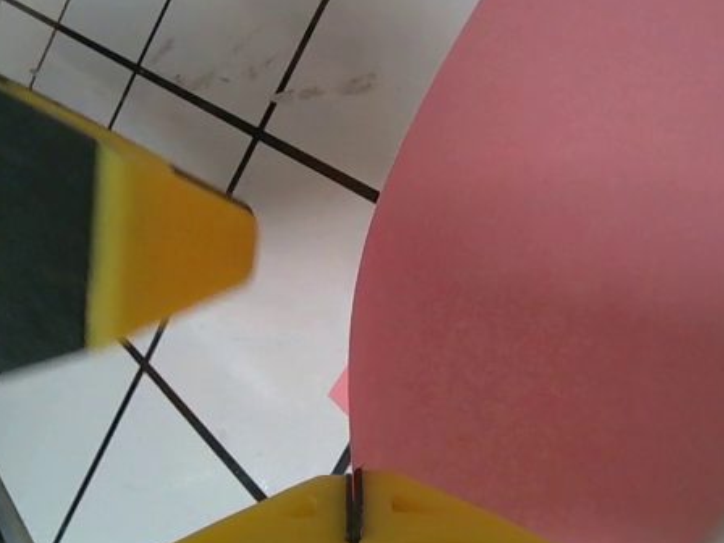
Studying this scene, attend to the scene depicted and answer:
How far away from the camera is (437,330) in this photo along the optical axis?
17.5 cm

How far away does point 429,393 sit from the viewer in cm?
17.2

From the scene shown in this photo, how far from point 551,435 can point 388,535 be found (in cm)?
9.2

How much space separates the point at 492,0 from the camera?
0.611 feet

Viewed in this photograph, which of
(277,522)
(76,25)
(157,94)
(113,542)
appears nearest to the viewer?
(277,522)

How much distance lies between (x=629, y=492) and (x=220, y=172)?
17.7 centimetres

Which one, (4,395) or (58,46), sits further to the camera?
(58,46)

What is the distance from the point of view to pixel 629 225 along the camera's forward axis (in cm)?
15.2

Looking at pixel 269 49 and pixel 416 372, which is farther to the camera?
pixel 269 49

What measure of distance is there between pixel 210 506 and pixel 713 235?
0.170m

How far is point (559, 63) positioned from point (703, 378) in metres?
0.087

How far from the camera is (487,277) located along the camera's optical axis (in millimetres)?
169

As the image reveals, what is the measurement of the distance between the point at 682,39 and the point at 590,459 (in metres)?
0.101

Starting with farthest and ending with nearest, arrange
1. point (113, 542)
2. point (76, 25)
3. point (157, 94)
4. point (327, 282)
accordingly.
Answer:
point (76, 25) > point (157, 94) > point (113, 542) > point (327, 282)

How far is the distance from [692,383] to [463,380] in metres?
0.054

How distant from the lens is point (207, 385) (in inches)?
8.87

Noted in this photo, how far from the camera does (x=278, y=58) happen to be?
0.782ft

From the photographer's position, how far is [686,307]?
14.2 cm

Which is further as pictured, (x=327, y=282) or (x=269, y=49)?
(x=269, y=49)

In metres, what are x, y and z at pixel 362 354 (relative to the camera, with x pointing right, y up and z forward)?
(0.000, -0.024, 0.186)

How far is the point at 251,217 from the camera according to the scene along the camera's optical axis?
13.0 centimetres

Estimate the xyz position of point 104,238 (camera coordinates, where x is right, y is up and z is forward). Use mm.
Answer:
(-43, 5, 104)

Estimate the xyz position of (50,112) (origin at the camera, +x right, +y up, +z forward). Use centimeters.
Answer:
(-5.1, 2.6, 10.2)
